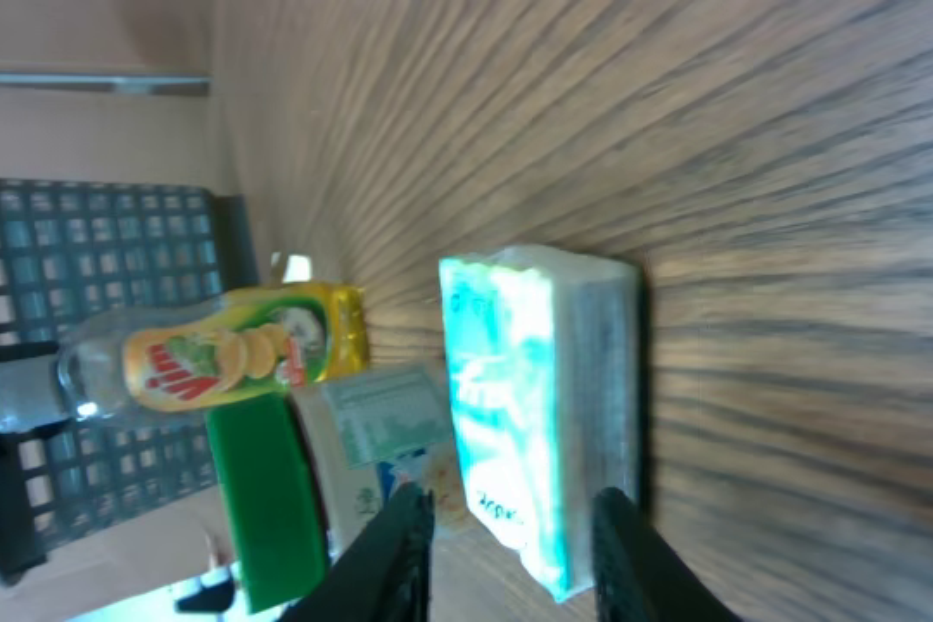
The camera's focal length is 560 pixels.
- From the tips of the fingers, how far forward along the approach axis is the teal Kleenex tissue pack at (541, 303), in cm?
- Approx. 3.1 centimetres.
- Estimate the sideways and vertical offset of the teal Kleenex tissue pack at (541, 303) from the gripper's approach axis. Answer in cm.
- 0.3 centimetres to the right / 2.5 centimetres up.
